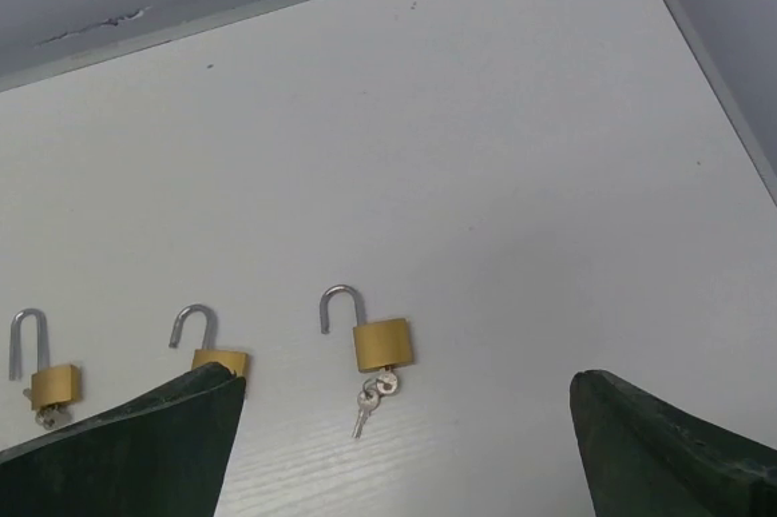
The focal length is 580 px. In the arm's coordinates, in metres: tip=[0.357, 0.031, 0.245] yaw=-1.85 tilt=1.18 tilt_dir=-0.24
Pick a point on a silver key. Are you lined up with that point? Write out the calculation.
Silver key: pixel (368, 398)
Where the gripper would land if lowered vertically: (437, 441)
Gap right in the picture ≈ -0.046 m
Gap up in the picture ≈ 0.027 m
Picture right, in the arm's axes = (cos(yaw), sin(yaw)) = (cos(-1.85), sin(-1.85)) = (-0.276, -0.961)
Picture up, in the arm's axes = (-sin(yaw), cos(yaw)) = (0.961, -0.276)
Move = gap right × picture right + gap up × picture up = -0.046 × (-0.276, -0.961) + 0.027 × (0.961, -0.276) = (0.039, 0.037) m
New position = tip + move = (0.357, 0.031) + (0.039, 0.037) = (0.396, 0.068) m
Length of the move = √(0.039² + 0.037²) = 0.054 m
Lined up (within 0.02 m)? 0.054 ≥ 0.02, so no
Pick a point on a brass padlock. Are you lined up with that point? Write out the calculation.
Brass padlock: pixel (56, 380)
Where the gripper would land if lowered vertically: (437, 441)
Gap right in the picture ≈ -0.265 m
Gap up in the picture ≈ 0.038 m
Picture right, in the arm's axes = (cos(yaw), sin(yaw)) = (cos(-1.85), sin(-1.85)) = (-0.276, -0.961)
Picture up, in the arm's axes = (-sin(yaw), cos(yaw)) = (0.961, -0.276)
Move = gap right × picture right + gap up × picture up = -0.265 × (-0.276, -0.961) + 0.038 × (0.961, -0.276) = (0.110, 0.244) m
New position = tip + move = (0.357, 0.031) + (0.110, 0.244) = (0.467, 0.275) m
Length of the move = √(0.110² + 0.244²) = 0.268 m
Lined up (within 0.02 m)? 0.268 ≥ 0.02, so no
